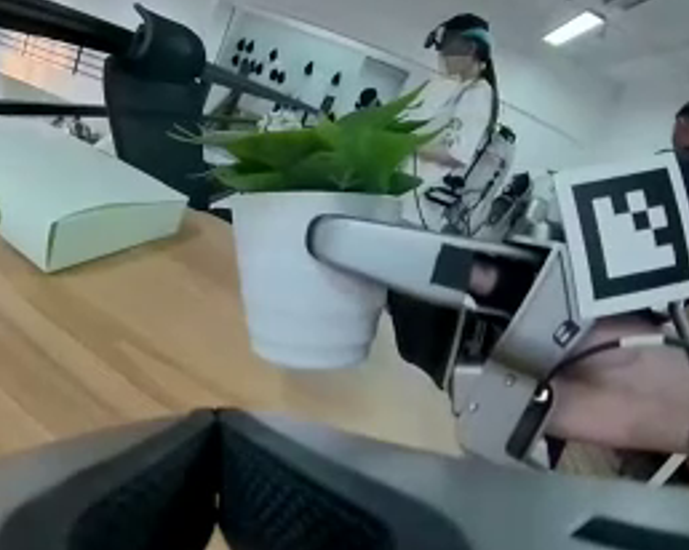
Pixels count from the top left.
- proximity winner pixel x=57, y=276 vs pixel x=295, y=316: Pixel x=295, y=316.
- measured distance pixel x=1, y=121 to pixel x=375, y=190: 21.2 in.
- far object pixel x=1, y=121 vs the pot at pixel x=292, y=287: Pixel x=1, y=121.
